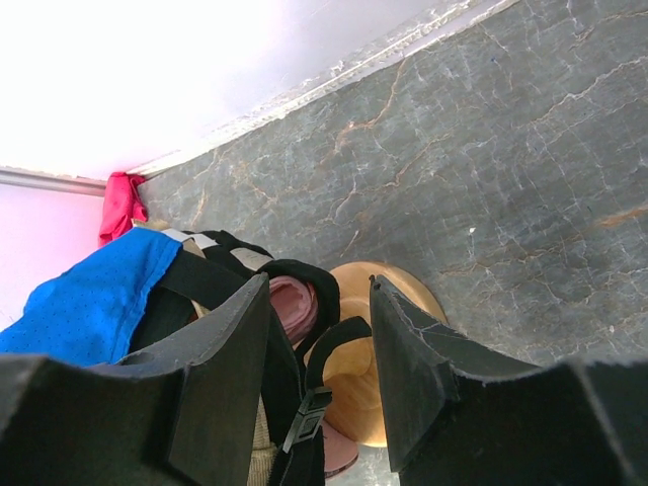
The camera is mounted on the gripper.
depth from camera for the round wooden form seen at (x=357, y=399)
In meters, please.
roughly 0.328 m
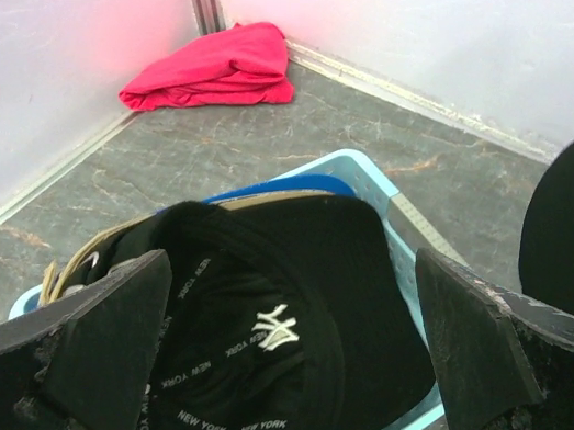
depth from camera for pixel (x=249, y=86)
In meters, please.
roughly 0.522 m
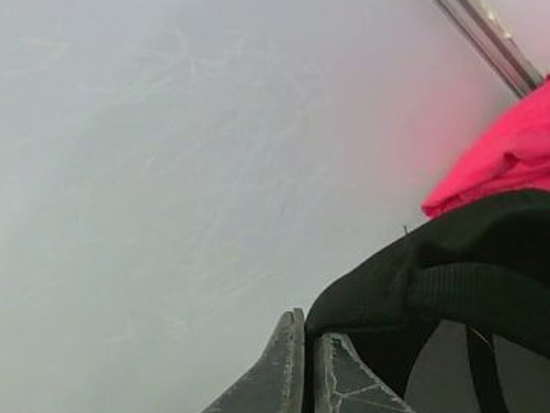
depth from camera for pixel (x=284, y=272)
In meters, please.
roughly 0.766 m
